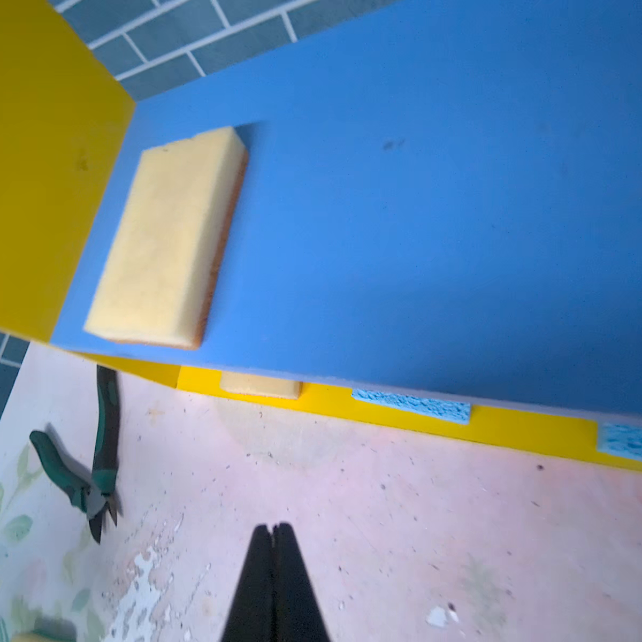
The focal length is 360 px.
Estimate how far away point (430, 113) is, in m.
0.165
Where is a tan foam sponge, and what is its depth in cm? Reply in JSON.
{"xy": [151, 304], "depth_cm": 18.3}
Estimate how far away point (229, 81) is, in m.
0.248
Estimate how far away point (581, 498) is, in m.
0.209
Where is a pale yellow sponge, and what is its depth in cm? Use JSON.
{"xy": [244, 384], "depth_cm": 29.8}
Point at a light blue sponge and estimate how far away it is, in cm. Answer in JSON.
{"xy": [458, 413], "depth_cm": 22.9}
